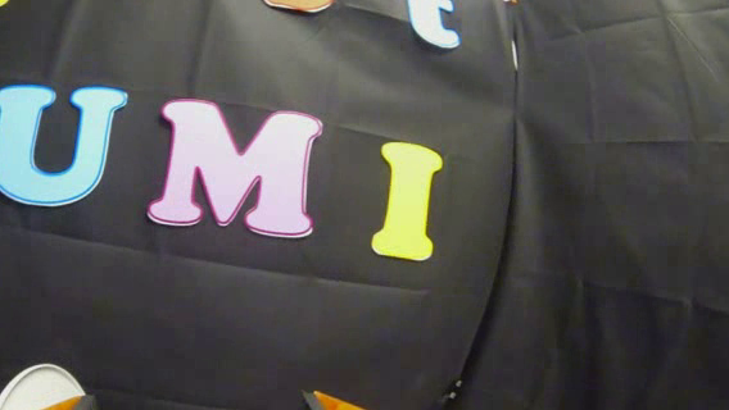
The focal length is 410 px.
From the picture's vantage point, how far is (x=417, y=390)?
1018mm

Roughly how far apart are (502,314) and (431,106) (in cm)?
64.4

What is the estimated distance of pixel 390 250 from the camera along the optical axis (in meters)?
0.984

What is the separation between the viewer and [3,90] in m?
0.662

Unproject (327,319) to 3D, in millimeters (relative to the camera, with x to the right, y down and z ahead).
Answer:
(-73, 302, 925)

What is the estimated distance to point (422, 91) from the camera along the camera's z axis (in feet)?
3.474

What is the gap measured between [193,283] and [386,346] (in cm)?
50.7

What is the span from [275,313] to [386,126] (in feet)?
1.876

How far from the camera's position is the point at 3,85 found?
26.07 inches

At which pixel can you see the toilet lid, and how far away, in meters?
(41, 395), 0.291 meters

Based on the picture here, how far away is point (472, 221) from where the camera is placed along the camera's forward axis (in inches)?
42.42

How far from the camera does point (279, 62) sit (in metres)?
0.930

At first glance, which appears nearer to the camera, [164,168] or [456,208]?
[164,168]

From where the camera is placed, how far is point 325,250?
0.929 meters

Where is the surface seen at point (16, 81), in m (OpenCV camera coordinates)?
(-0.783, -0.368, 0.677)

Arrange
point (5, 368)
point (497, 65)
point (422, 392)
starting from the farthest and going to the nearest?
point (497, 65) → point (422, 392) → point (5, 368)

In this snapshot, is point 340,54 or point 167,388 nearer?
point 167,388

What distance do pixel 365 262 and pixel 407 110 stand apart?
1.449 ft
